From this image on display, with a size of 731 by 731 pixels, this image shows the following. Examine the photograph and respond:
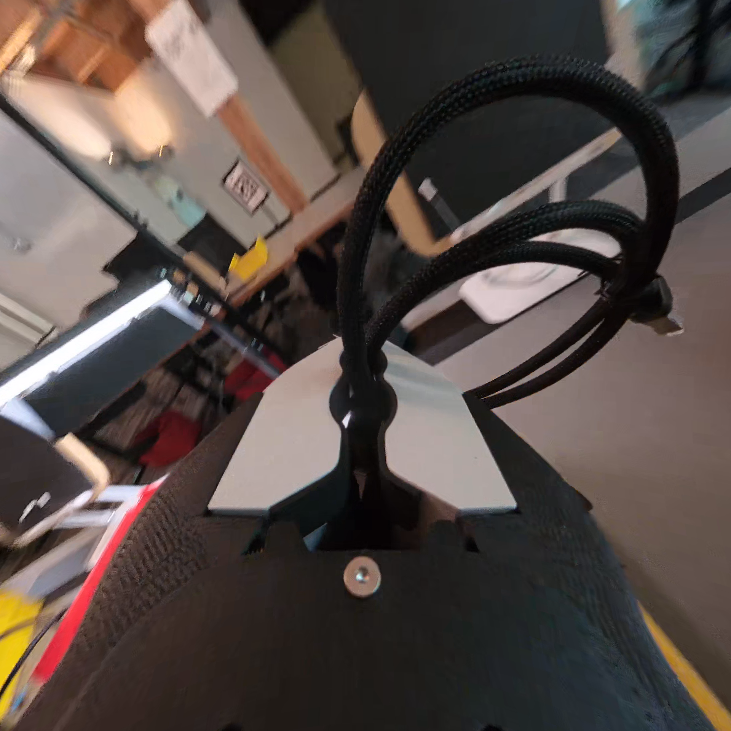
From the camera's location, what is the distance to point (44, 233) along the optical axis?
3831 mm

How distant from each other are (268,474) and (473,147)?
0.510m

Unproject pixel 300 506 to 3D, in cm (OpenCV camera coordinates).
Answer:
(-1.4, 3.0, 6.5)

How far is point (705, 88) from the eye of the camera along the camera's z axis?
1785 mm

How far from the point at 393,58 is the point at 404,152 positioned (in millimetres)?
460

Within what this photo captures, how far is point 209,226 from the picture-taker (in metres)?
2.710

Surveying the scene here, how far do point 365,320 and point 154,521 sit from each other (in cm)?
193.5

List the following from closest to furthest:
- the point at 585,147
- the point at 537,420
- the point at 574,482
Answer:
1. the point at 574,482
2. the point at 537,420
3. the point at 585,147

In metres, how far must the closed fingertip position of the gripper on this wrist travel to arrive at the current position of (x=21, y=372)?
0.511

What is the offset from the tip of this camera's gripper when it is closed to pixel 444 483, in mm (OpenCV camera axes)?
(18, 36, -76)

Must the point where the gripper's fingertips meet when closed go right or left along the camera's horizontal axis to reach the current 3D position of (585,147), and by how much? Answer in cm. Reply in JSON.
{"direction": "right", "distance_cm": 30.0}

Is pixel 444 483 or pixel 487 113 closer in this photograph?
pixel 444 483

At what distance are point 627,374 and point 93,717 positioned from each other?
48.0 cm

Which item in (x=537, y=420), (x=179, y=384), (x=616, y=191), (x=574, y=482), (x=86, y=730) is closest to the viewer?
(x=86, y=730)

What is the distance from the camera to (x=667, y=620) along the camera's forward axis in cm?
23.8

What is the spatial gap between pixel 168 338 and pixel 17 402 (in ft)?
0.624

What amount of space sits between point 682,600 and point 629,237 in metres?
0.317

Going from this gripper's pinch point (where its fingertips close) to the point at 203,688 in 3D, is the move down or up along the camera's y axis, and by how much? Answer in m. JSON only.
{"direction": "down", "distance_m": 0.051}

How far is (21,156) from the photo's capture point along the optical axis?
11.127 ft

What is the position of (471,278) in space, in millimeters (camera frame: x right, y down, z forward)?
(222, -182, 644)

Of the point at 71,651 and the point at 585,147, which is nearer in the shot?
the point at 71,651

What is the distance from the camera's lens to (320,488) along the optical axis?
0.222 feet

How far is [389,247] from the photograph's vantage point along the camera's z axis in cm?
280.3

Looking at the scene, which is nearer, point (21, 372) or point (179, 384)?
point (21, 372)

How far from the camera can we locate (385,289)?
7.615 ft

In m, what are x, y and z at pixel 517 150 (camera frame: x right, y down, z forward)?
(0.210, -0.296, 0.424)

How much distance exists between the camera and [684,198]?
485mm
